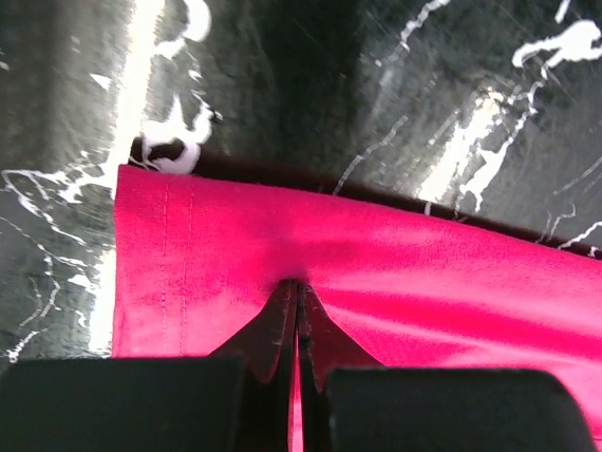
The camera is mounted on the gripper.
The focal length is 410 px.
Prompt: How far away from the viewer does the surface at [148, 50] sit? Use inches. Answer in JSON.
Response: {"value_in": 3.9}

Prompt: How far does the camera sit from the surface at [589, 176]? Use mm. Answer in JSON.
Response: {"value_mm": 128}

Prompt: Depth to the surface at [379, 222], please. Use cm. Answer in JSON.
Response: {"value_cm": 13.0}

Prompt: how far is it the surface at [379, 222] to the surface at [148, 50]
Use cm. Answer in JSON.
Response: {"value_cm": 8.0}

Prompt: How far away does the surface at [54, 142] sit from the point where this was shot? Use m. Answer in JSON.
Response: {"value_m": 0.112}

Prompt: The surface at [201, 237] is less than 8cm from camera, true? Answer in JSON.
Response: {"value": false}

